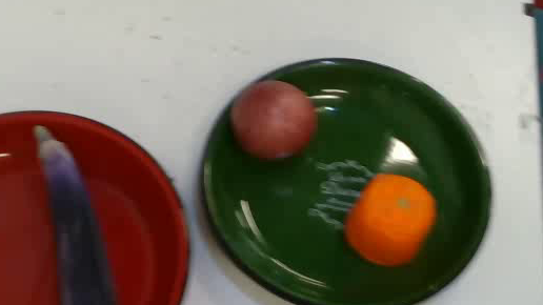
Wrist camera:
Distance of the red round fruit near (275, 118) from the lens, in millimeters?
478
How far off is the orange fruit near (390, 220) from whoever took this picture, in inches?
17.7
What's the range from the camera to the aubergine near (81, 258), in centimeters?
44.7
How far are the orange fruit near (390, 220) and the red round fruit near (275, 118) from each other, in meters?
0.115
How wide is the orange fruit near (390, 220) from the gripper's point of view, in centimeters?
5.7
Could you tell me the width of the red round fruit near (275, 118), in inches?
2.6
